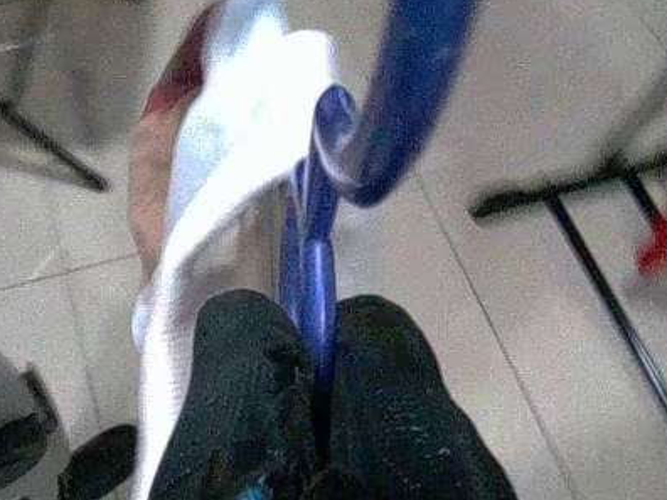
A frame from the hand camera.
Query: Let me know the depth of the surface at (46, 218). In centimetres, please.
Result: Looks like 95.3 cm.
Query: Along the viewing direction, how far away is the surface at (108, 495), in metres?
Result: Roughly 0.808 m.
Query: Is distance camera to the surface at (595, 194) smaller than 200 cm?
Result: Yes.
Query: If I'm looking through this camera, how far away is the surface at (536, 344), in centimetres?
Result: I'd estimate 93.0 cm.
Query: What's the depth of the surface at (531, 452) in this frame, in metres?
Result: Around 0.867 m.
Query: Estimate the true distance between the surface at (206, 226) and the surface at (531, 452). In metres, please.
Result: Around 0.828 m, point to point.
